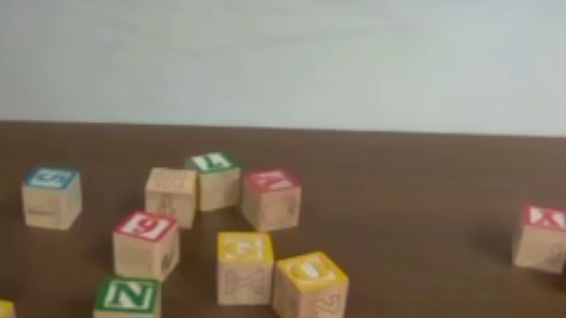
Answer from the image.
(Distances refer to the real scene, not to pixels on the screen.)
From pixel (110, 166) to pixel (532, 22) it is 14.7 in.
Out of pixel (222, 218) and pixel (401, 24), closest to the camera is pixel (222, 218).
Pixel (280, 117) appears at a camera distance of 24.9 in.
Measured in 3D, the distance from pixel (401, 24) to pixel (222, 218) is 9.5 in.
Pixel (16, 241) is at a depth of 17.2 in.
From pixel (270, 312) to pixel (16, 241) it is 6.8 in.
From the lens, pixel (270, 312) is about 15.5 in away.
